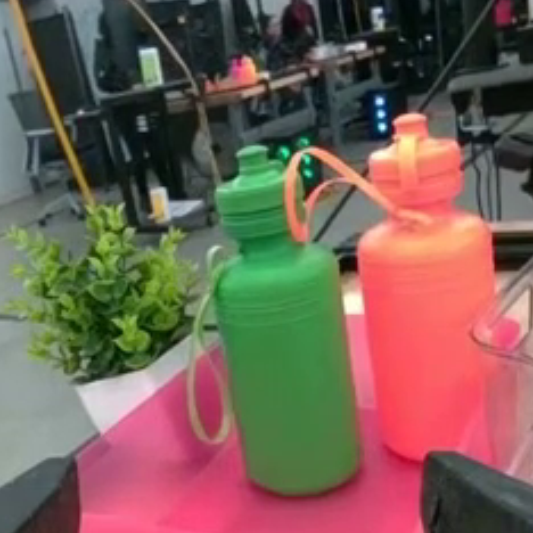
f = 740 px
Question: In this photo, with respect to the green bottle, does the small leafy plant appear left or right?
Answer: left

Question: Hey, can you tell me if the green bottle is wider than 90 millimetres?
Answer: no

